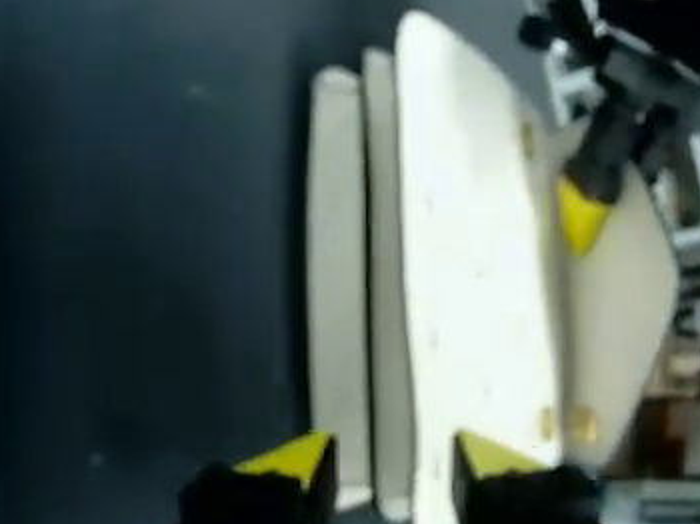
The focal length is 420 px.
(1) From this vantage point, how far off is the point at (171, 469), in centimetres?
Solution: 11.7 cm
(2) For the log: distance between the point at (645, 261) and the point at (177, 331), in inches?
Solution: 7.6 in
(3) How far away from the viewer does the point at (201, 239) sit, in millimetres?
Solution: 139 mm
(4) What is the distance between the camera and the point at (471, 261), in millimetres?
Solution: 155 mm
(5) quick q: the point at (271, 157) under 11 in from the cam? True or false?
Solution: True
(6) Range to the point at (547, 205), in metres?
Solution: 0.216 m
